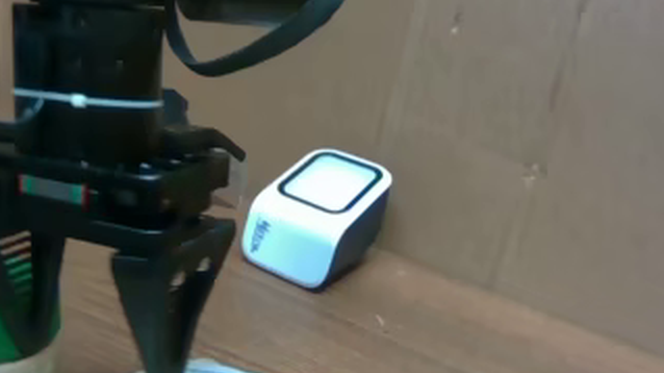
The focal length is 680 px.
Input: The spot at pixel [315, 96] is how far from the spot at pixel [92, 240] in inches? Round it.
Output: 19 inches
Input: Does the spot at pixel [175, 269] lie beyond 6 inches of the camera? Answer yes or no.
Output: Yes
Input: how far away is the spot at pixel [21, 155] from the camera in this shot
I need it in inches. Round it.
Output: 10 inches
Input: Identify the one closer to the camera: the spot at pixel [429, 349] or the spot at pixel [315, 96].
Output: The spot at pixel [429, 349]
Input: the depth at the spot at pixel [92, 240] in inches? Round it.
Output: 9 inches
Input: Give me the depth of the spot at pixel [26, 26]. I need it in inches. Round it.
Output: 9 inches
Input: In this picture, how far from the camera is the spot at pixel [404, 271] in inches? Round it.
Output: 25 inches
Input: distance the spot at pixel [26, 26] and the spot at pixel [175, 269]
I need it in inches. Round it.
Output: 4 inches
